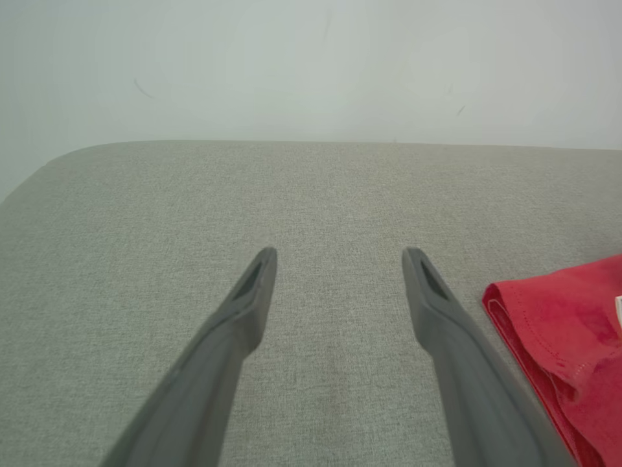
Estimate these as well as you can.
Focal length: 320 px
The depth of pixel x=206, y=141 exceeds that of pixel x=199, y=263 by 177 mm.
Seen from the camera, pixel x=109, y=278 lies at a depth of 253 mm.
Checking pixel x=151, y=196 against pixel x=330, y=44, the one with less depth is pixel x=151, y=196.
